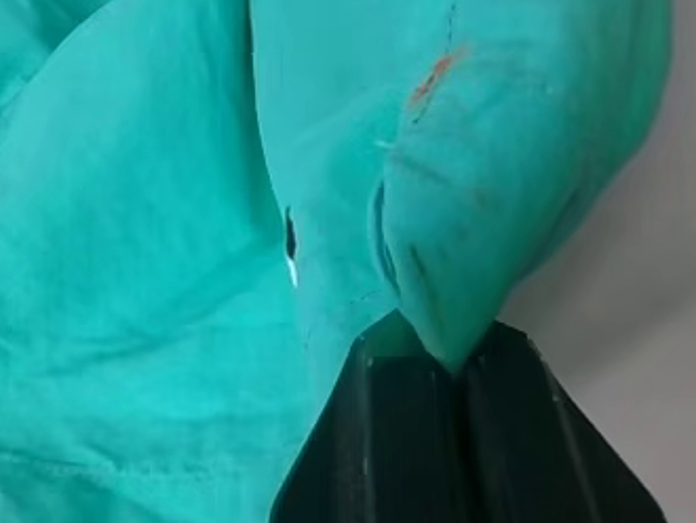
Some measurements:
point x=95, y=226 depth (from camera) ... 19.0 centimetres
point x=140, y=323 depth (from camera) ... 19.4 centimetres
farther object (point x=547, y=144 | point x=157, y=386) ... Point x=157, y=386
